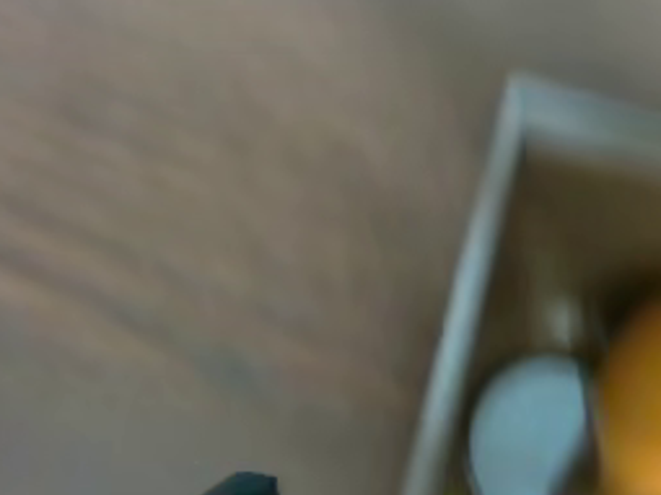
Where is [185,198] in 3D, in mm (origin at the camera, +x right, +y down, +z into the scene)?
(-43, -16, 280)

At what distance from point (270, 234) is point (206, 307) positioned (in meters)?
0.03

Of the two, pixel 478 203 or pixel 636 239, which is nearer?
pixel 636 239

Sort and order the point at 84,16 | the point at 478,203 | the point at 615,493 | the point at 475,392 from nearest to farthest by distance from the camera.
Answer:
the point at 615,493 → the point at 475,392 → the point at 478,203 → the point at 84,16

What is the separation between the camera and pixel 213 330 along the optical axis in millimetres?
263

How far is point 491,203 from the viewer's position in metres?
0.28

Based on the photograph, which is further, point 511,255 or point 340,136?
point 340,136

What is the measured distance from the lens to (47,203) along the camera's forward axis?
28.1 centimetres

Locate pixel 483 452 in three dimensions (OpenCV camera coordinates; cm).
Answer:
(4.2, 5.6, 22.7)

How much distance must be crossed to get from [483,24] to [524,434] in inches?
6.14

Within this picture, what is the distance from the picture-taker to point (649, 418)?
18.1 cm

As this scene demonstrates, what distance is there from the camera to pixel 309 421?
25.1cm

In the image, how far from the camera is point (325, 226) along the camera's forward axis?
0.903 feet

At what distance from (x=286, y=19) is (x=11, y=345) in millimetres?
137

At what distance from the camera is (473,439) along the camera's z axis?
0.23 m

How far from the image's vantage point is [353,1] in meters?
0.31

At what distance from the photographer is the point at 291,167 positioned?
0.932 feet

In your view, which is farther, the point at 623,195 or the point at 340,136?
the point at 340,136

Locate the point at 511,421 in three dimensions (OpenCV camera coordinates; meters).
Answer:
(0.050, 0.048, 0.227)

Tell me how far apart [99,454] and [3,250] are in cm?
6.9

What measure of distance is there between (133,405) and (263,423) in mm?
36

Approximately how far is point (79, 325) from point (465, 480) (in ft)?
0.39

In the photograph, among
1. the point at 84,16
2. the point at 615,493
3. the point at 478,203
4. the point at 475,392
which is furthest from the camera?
the point at 84,16
